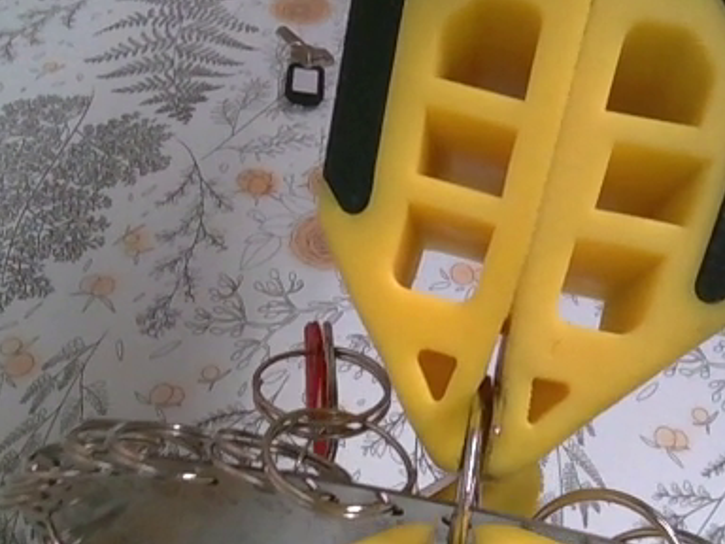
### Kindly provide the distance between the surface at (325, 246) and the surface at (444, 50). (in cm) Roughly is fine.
27 cm

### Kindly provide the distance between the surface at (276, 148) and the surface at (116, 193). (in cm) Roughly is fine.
8 cm

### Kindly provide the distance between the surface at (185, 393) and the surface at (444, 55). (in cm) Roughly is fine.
24 cm

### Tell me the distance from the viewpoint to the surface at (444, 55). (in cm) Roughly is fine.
8 cm

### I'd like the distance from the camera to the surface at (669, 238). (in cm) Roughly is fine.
8 cm

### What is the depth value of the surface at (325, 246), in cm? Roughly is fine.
36 cm

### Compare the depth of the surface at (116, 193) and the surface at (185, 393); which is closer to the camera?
the surface at (185, 393)

